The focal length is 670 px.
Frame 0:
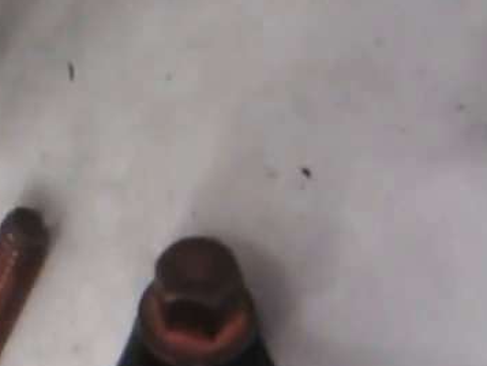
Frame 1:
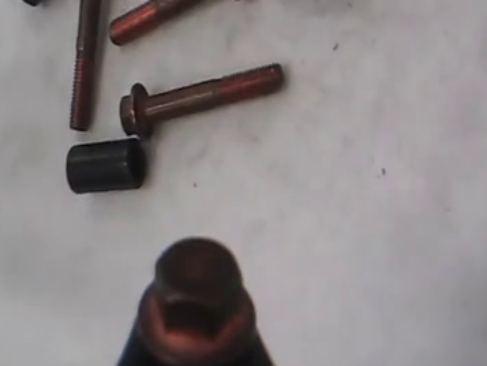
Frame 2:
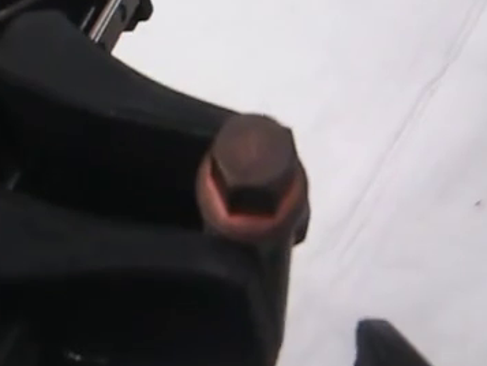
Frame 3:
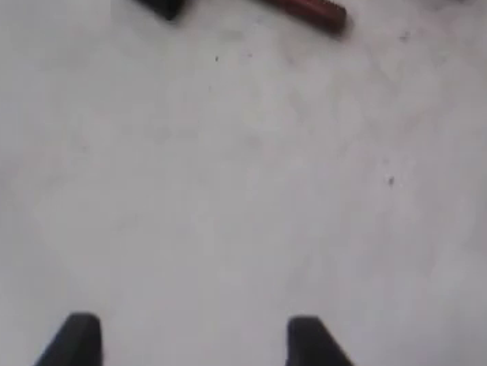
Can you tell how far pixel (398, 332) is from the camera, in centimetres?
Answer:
21.7
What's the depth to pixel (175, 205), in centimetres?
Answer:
24.2
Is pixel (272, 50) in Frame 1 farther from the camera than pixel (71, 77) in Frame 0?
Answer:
Yes
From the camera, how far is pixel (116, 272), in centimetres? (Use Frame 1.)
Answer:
27.5
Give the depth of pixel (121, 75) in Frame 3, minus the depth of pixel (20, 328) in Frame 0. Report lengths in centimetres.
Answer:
12.5
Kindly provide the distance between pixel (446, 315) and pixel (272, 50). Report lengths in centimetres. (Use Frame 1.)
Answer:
11.1
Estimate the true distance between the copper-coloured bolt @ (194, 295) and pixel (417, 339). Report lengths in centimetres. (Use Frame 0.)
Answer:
4.1
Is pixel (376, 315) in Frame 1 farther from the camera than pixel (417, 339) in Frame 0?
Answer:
Yes
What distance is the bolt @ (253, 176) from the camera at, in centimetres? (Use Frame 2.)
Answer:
10.4
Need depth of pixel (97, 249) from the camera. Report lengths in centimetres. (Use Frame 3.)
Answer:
25.1
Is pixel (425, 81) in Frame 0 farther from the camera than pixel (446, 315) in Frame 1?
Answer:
No
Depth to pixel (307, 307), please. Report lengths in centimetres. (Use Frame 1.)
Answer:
24.5
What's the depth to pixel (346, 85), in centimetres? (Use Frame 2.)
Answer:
46.4
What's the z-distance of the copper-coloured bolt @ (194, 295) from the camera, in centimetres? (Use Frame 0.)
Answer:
9.9
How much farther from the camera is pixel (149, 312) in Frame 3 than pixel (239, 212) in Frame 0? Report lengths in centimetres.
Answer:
13.4
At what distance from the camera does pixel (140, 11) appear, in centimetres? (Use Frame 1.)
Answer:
26.4
